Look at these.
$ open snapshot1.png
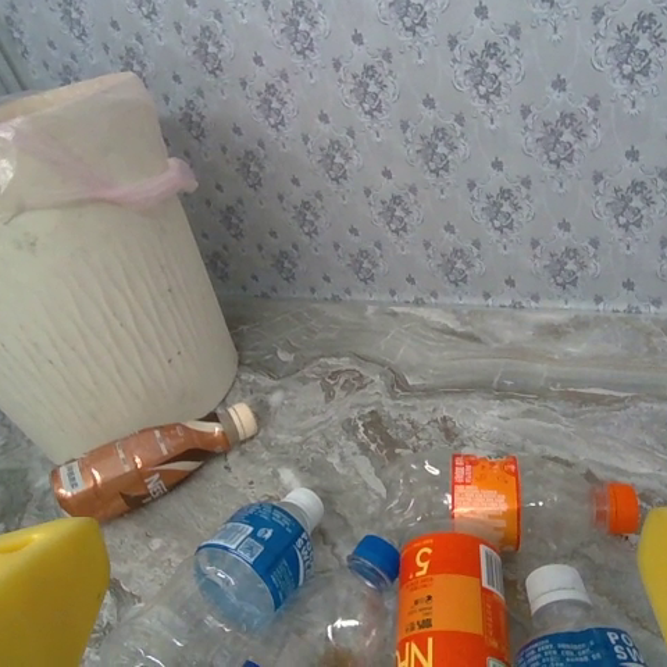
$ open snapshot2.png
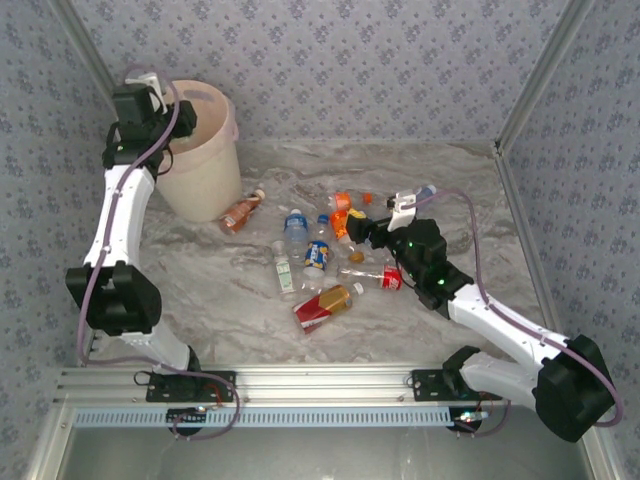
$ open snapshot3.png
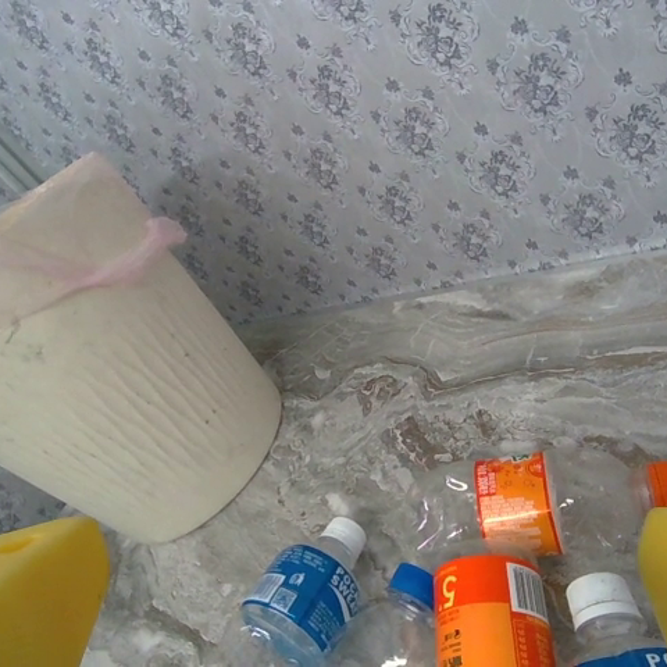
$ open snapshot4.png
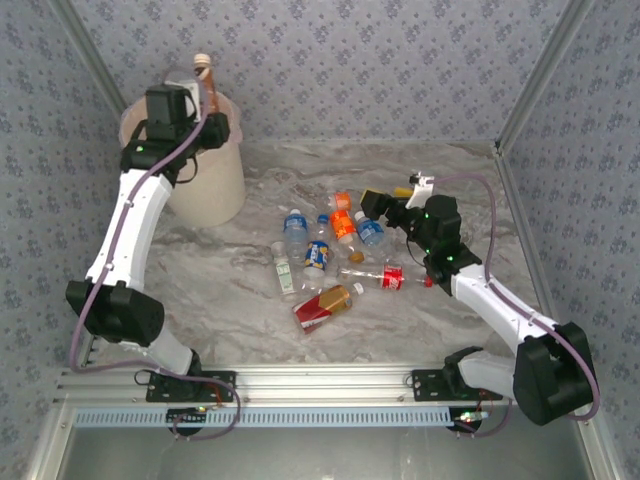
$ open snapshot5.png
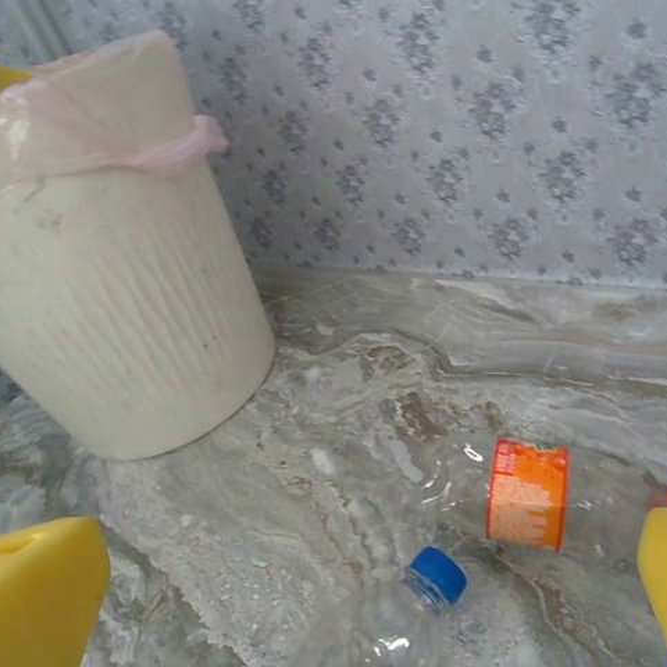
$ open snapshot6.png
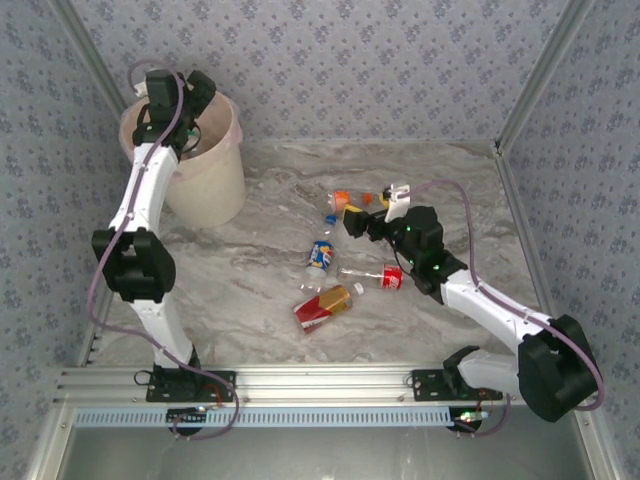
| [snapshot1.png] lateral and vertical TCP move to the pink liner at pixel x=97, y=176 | Left 0.19 metres and up 0.01 metres. |
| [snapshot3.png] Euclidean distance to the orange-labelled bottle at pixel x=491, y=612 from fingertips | 0.20 metres. |
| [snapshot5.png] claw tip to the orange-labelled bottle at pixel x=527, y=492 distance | 0.23 metres. |
